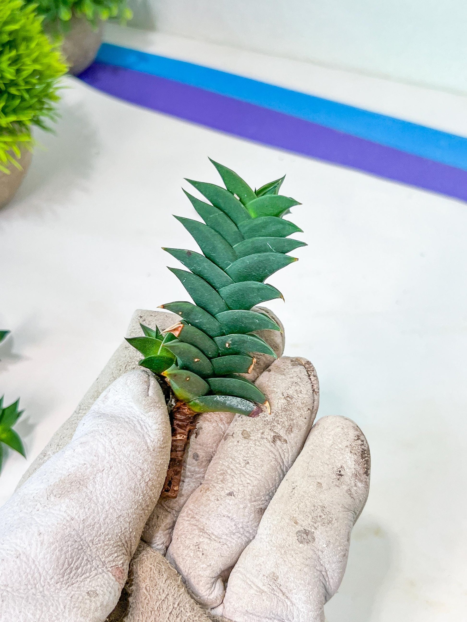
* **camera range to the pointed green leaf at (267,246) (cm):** 28
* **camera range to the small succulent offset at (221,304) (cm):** 29
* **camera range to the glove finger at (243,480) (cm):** 29
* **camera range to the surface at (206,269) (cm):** 28
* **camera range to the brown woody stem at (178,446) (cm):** 29
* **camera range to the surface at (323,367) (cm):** 43
